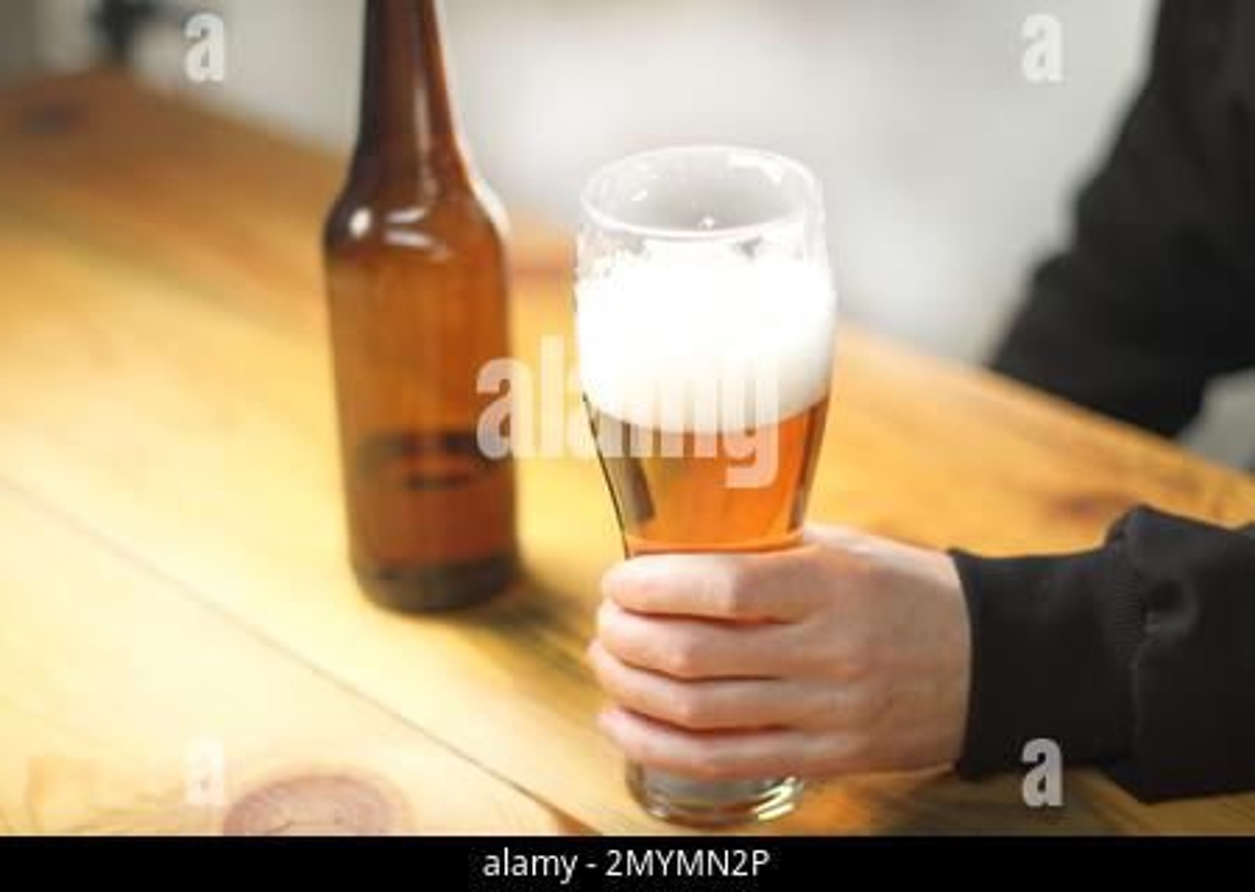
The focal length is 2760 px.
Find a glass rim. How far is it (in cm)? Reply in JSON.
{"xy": [693, 229], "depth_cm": 83.0}
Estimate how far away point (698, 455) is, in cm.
80.7
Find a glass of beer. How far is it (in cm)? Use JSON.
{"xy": [704, 374], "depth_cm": 80.0}
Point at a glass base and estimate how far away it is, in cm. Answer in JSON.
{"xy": [712, 798], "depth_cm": 84.2}
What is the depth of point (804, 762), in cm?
83.1
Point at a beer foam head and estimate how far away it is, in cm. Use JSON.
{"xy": [704, 335], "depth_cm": 79.9}
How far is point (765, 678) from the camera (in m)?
0.832
